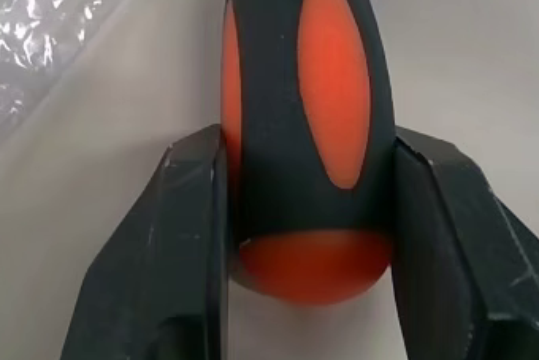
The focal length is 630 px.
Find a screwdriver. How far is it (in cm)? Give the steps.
Position in the image: (306, 97)
Edges: (224, 25), (371, 12)
Span in the image = √((371 − 224)² + (25 − 12)²) = 148 px
True span ≈ 2.1 cm
Depth = focal length × true span / span in the image = 630 × 2.1 / 148 = 8.9 cm
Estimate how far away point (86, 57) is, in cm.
10.4
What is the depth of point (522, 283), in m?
0.063
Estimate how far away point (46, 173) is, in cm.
9.5
